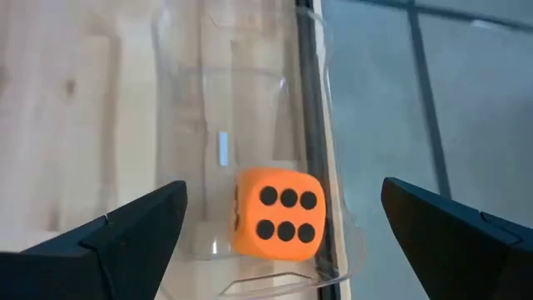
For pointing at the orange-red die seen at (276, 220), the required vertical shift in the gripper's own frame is down.
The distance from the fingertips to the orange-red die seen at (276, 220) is 13.6 cm.
